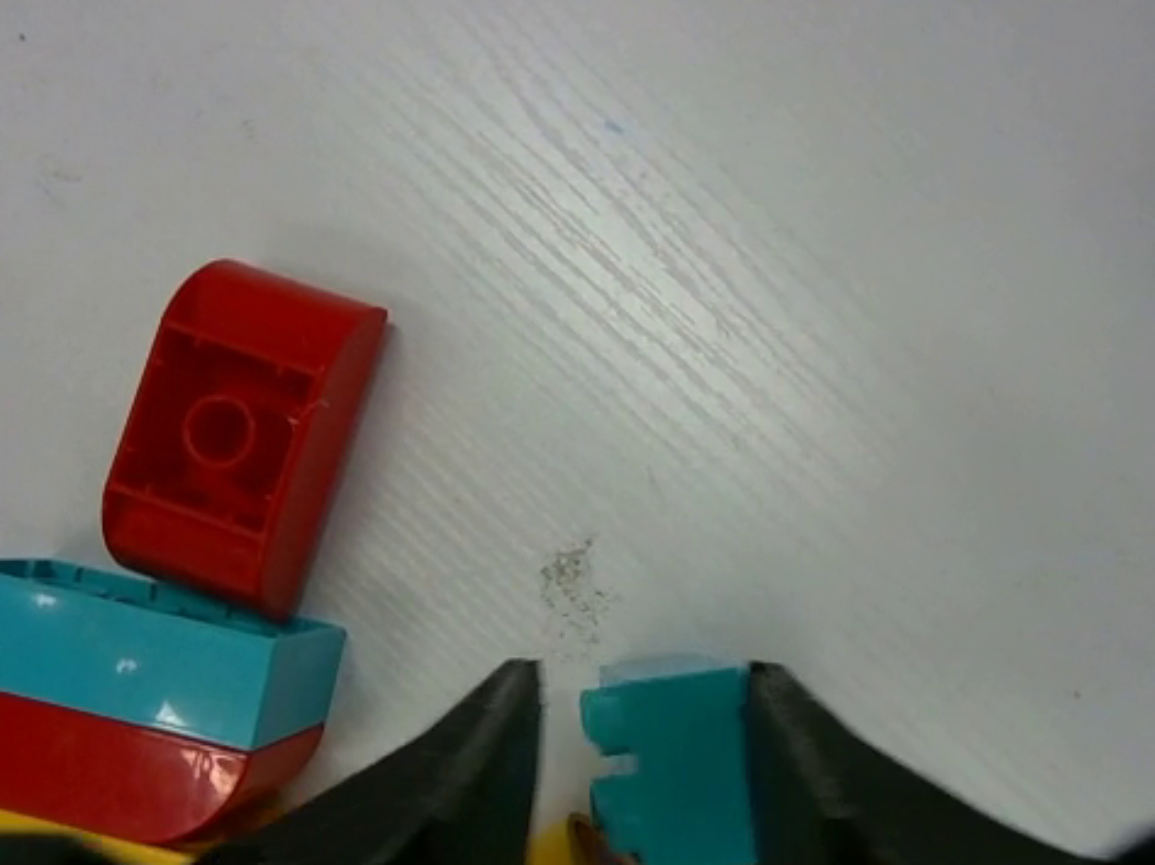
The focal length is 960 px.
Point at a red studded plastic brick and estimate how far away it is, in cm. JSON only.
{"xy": [261, 366], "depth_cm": 16.7}
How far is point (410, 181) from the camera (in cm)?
18.6
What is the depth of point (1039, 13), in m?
0.180
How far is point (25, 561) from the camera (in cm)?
18.1
